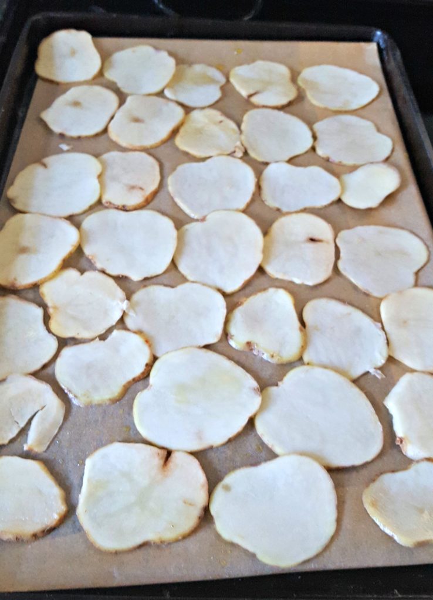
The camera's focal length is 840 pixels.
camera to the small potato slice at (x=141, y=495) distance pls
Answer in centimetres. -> It's roughly 45.7 centimetres from the lens.
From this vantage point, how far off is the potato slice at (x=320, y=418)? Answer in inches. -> The potato slice at (x=320, y=418) sits about 19.2 inches away.
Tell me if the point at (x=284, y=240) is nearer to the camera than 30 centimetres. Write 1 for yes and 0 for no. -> 0
